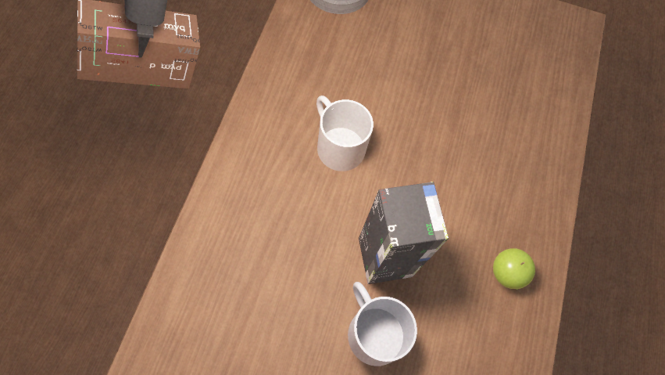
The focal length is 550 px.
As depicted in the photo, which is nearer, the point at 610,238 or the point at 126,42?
the point at 126,42

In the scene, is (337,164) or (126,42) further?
(337,164)

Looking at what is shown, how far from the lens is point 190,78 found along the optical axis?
34.34 inches

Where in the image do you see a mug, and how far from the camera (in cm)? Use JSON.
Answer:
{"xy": [380, 329], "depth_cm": 83.3}

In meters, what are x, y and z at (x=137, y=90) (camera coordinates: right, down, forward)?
(-0.694, -0.346, 1.953)

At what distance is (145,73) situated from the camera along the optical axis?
84.3 centimetres

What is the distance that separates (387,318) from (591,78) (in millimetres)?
615

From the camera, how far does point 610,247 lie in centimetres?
186.5

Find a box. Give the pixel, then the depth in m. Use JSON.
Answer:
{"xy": [120, 43], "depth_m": 0.777}

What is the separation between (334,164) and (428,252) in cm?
25.5

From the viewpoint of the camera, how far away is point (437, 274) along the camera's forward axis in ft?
2.876

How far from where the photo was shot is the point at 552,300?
875 millimetres

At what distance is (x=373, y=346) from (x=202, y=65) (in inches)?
58.10

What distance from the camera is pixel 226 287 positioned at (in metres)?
0.843

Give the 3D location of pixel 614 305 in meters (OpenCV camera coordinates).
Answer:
(0.927, 0.388, 1.790)

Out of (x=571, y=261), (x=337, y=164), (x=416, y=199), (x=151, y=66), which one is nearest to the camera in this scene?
(x=416, y=199)

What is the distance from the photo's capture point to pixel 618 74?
2.140m

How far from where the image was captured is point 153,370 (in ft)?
2.594

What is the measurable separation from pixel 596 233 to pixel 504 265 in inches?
48.35
